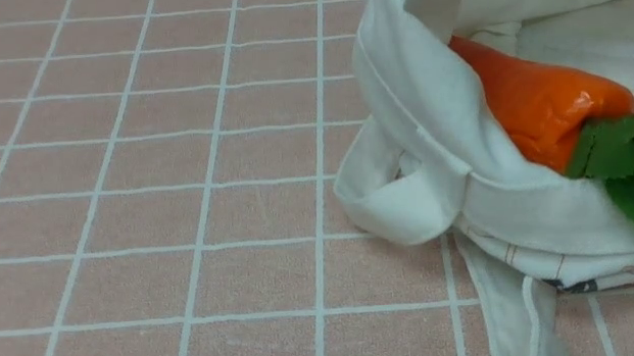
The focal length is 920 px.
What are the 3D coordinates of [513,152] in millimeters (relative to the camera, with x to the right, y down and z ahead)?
(59, -8, 279)

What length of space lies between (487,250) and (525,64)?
7.8cm

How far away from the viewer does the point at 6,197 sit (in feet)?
1.282

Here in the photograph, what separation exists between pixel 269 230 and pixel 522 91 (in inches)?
4.32

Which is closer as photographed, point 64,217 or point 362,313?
point 362,313

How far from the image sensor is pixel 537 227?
282mm

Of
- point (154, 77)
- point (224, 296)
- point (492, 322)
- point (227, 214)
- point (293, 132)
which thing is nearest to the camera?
point (492, 322)

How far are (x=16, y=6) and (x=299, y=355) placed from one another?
0.315 m

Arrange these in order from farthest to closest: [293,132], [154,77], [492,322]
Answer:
[154,77]
[293,132]
[492,322]

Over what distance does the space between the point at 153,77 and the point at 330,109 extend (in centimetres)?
9.5

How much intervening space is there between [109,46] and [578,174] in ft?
0.935

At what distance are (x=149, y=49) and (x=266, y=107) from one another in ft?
0.284

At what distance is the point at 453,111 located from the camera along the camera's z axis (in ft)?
0.902

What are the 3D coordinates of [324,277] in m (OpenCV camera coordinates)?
(0.003, 0.037, 0.335)

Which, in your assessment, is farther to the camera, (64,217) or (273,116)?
(273,116)

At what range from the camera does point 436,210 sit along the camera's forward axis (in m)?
0.303

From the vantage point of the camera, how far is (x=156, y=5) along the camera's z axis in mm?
515

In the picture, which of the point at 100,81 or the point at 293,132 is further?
the point at 100,81

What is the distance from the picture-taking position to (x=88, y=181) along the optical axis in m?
0.395

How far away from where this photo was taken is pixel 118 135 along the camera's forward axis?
0.420 meters

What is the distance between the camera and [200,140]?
412mm

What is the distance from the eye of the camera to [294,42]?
0.471 meters

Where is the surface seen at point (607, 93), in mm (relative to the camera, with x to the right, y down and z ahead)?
(94, -27, 300)
